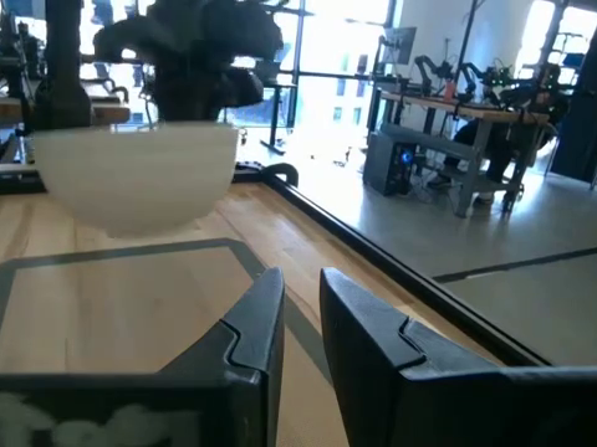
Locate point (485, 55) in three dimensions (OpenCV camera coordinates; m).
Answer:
(1.748, -1.583, 3.865)

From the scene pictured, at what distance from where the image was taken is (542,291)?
2.277 meters

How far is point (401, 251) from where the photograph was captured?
255.0 cm

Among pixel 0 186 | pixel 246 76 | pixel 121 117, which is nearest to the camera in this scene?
pixel 246 76

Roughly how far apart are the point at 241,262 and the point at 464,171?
3.317 m

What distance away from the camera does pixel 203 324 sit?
14.81 inches

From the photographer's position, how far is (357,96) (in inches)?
180.27

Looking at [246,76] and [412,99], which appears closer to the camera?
[246,76]

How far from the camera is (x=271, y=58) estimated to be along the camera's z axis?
1.160ft

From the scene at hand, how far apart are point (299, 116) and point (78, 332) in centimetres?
452.1

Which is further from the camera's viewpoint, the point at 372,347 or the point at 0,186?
the point at 0,186

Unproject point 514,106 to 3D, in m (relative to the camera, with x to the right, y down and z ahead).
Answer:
(1.700, -0.931, 3.280)

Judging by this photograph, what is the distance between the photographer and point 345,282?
0.095m

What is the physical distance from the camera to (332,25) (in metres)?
4.349

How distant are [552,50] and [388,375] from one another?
493.4 centimetres

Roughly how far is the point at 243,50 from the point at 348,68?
452.4 cm

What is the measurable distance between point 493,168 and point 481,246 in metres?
0.991

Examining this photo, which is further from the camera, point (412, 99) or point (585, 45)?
point (585, 45)

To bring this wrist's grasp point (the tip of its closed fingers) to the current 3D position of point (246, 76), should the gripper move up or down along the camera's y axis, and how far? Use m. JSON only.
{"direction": "up", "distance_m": 0.162}

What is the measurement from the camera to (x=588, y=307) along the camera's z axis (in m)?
2.161

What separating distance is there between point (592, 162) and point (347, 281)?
5.274 metres

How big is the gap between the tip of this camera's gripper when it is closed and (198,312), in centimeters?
31.0

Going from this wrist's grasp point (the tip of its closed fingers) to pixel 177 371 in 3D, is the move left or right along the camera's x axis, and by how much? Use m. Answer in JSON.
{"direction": "left", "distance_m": 0.020}

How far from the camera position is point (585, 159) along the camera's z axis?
4.403 meters

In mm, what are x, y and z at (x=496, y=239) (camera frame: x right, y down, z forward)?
(1391, 108, 2932)

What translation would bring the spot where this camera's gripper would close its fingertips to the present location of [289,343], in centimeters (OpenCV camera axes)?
(-1.2, 9.1, 25.8)

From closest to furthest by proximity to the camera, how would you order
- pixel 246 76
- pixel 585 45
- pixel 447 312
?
pixel 246 76 → pixel 447 312 → pixel 585 45
